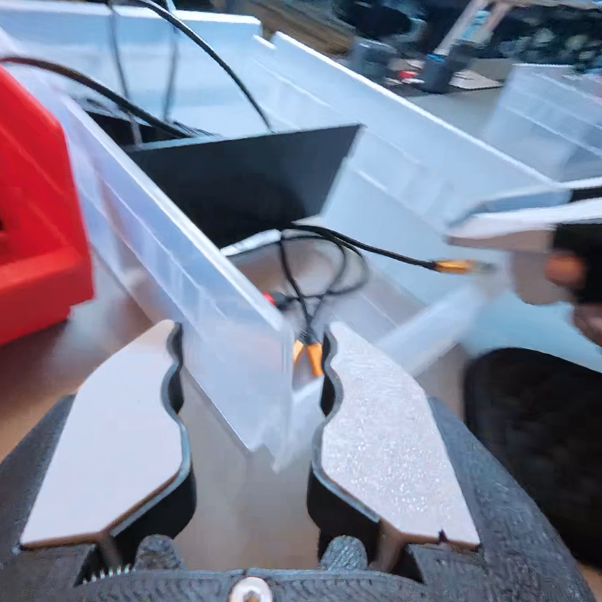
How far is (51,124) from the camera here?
0.138 m

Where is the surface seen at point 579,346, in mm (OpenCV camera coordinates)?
(211, 40, 314)

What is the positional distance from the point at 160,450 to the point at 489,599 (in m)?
0.061

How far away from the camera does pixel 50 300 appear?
161mm

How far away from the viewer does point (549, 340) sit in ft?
1.019

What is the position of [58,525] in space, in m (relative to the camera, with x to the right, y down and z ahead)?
(-0.041, 0.038, 0.053)

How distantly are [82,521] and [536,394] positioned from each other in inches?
9.86

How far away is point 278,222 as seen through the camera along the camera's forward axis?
0.292 meters

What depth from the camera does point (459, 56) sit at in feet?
2.702

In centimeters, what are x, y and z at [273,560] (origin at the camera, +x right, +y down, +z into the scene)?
(-1.2, 11.0, 14.0)

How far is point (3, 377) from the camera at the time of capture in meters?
0.160

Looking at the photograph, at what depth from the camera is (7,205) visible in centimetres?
20.0

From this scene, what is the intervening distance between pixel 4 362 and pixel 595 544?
0.980 ft

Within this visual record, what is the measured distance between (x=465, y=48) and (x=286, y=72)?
2.103 ft

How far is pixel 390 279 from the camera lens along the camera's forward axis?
0.312 metres

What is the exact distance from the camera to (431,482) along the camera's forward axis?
0.232ft
